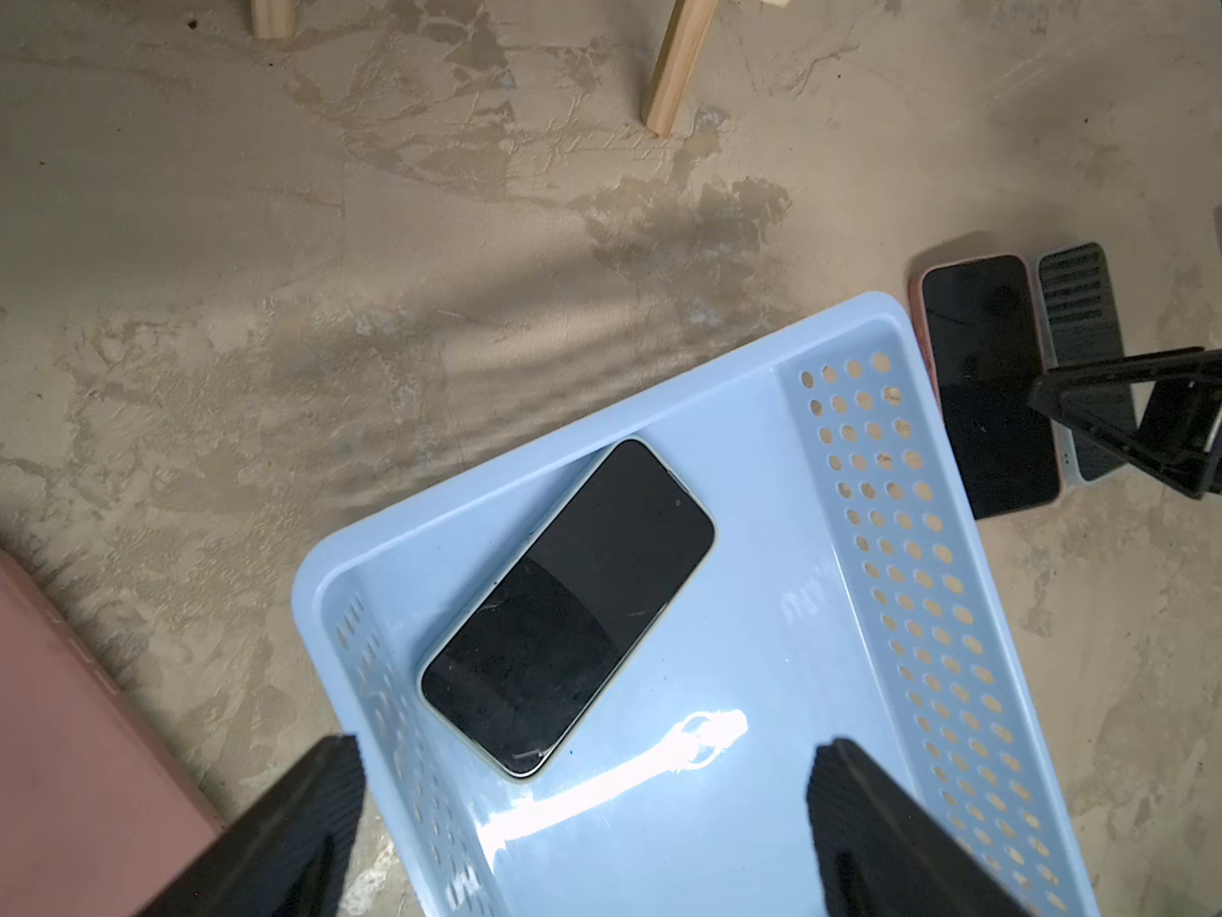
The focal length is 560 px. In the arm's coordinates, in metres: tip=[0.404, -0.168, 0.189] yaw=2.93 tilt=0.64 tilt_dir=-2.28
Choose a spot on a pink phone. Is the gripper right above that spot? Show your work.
Pink phone: pixel (10, 798)
Going straight down, the gripper lands at: (472, 605)
Error right in the image: about -0.154 m
Error up in the image: about -0.051 m
Image right, in the arm's axes = (cos(yaw), sin(yaw)) = (cos(2.93), sin(2.93)) = (-0.978, 0.210)
Image up, in the arm's axes = (-sin(yaw), cos(yaw)) = (-0.210, -0.978)
Move = error right * image right + error up * image up = -0.154 * (-0.978, 0.210) + (-0.051) * (-0.210, -0.978) = (0.161, 0.018) m
Goal = tip + move = (0.404, -0.168) + (0.161, 0.018) = (0.565, -0.150) m
Distance to move = sqrt(0.161^2 + 0.018^2) = 0.162 m
Lined up (within 0.02 m)? 0.162 >= 0.02, so no
